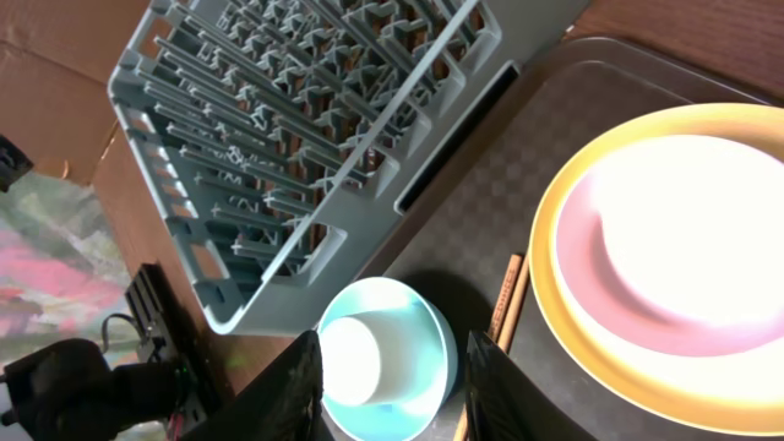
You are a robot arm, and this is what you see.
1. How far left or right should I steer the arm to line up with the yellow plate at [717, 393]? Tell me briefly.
Approximately 18.3 cm to the right.
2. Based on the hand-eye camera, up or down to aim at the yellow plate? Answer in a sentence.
It's down.
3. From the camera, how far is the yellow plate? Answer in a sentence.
Its depth is about 22.0 cm.
